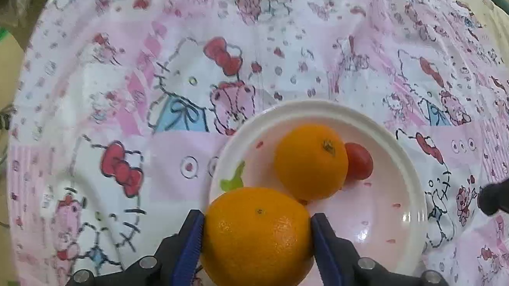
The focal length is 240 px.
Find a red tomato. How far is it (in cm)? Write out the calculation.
Position in the image: (359, 160)
Edge pixels: (359, 143), (359, 181)
Size in pixels = 181 - 143 = 38 px
Actual size: about 3.5 cm
Distance from the camera = focal length * actual size / size in pixels = 240 * 3.5 / 38 = 22.1 cm
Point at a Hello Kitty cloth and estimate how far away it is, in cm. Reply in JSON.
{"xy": [178, 83], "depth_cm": 21.8}
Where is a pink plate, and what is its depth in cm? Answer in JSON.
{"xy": [390, 218], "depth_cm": 19.9}
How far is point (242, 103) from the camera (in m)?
0.22
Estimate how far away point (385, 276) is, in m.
0.07
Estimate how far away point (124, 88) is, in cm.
20.1
